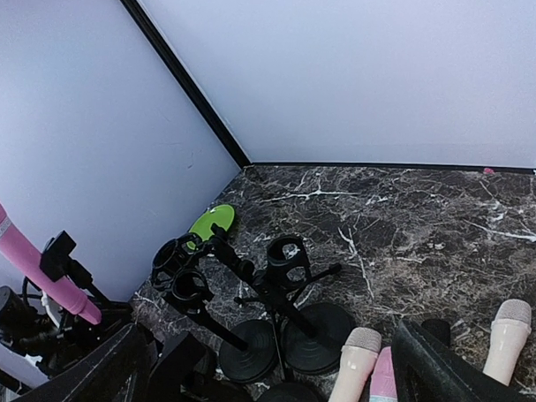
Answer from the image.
1. Which side of the image would the pink microphone at [11, 243] move toward on its way to the beige microphone at [359, 352], the left or the right?
right
2. Which direction on screen, down or up, brings the pink microphone at [11, 243] to the beige microphone at [359, 352]?
down
